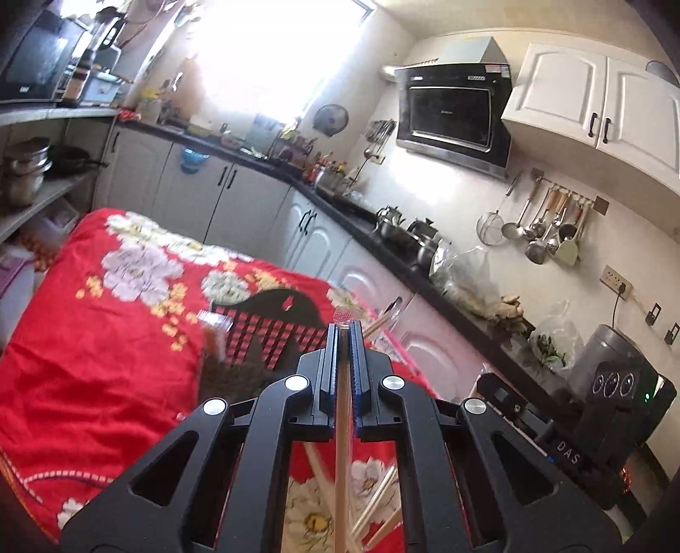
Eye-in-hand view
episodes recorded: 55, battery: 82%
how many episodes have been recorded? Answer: 55 episodes have been recorded.
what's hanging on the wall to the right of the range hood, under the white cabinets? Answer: a rack of ladles, spatulas and other cooking utensils is hanging there.
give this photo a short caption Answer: robot gripper over a red floral cloth in a kitchen
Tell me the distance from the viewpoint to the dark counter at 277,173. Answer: 155.9 centimeters
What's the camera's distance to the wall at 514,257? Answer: 99.0 centimeters
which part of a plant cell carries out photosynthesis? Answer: the chloroplast
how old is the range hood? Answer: i can't tell its age from a photo.
